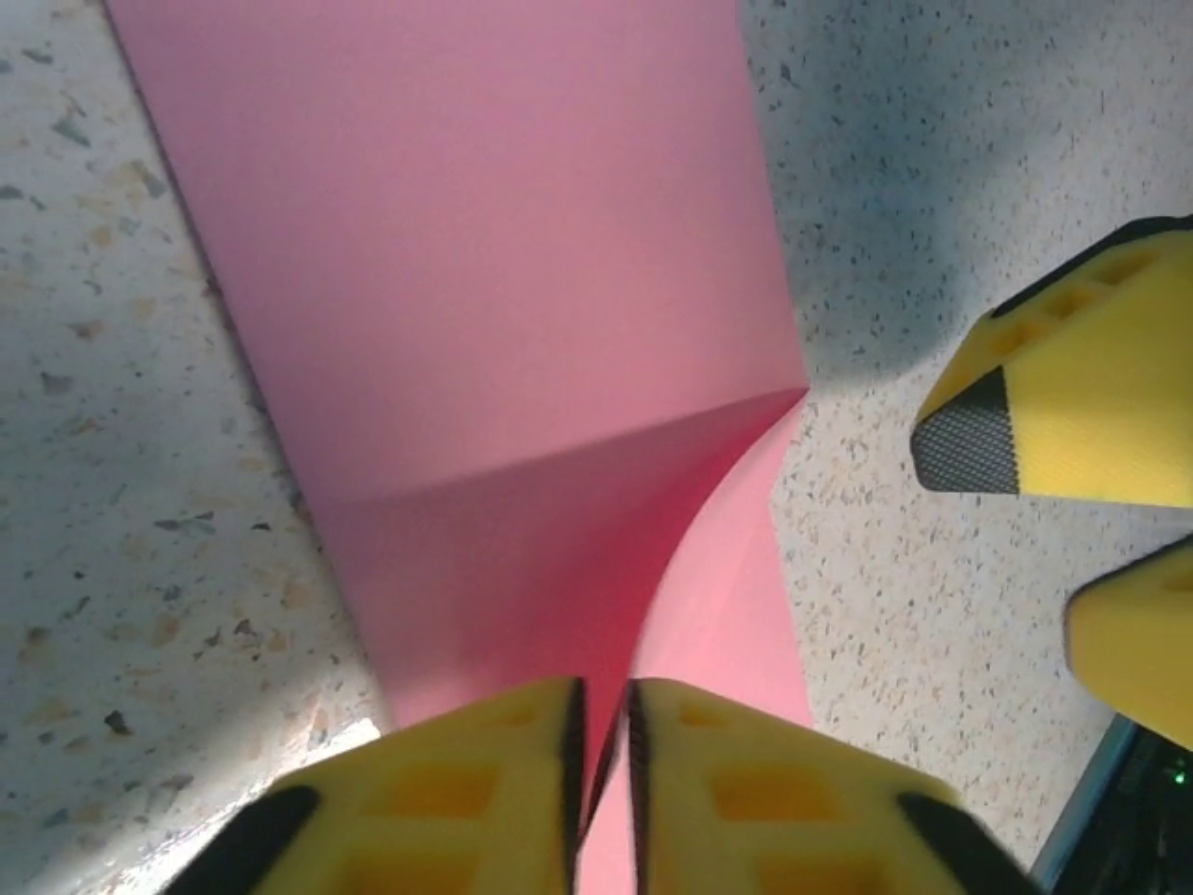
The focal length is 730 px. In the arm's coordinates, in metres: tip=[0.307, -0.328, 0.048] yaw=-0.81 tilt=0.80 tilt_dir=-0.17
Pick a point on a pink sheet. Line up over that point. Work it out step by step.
Pink sheet: at (487, 224)
Spot straight below the gripper: (472, 646)
Gap right in the picture ≈ 0.002 m
Gap up in the picture ≈ 0.070 m
Picture right, in the arm's axes = (cos(yaw), sin(yaw)) = (cos(-0.81), sin(-0.81)) = (0.689, -0.724)
Picture up, in the arm's axes = (-sin(yaw), cos(yaw)) = (0.724, 0.689)
Move = gap right × picture right + gap up × picture up = 0.002 × (0.689, -0.724) + 0.070 × (0.724, 0.689) = (0.052, 0.047) m
Target = tip + move = (0.307, -0.328) + (0.052, 0.047) = (0.359, -0.281) m
Distance to move = √(0.052² + 0.047²) = 0.070 m
Lined up before moving (within 0.02 m)? 0.070 ≥ 0.02, so no
